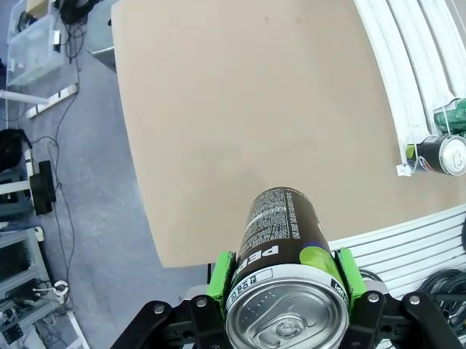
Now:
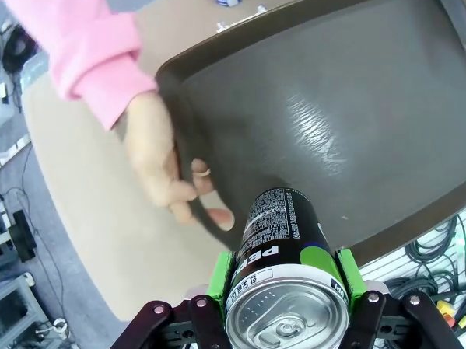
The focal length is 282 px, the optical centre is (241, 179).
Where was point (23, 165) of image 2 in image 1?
[62, 115]
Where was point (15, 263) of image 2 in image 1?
[28, 214]
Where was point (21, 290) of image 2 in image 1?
[28, 242]
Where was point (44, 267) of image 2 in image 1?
[59, 224]
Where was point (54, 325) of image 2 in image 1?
[55, 286]
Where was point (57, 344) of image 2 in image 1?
[52, 308]
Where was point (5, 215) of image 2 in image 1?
[29, 163]
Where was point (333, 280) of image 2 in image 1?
on the gripper
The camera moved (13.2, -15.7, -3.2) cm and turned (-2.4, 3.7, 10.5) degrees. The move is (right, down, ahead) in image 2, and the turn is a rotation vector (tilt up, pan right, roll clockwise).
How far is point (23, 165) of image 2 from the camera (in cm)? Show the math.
Same point in image 1: (62, 115)
Lens distortion: too large to triangulate
Depth by eye: about 149.4 cm
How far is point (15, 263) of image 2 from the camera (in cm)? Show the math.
Same point in image 1: (28, 214)
Lens distortion: too large to triangulate
Depth by eye: about 162.7 cm
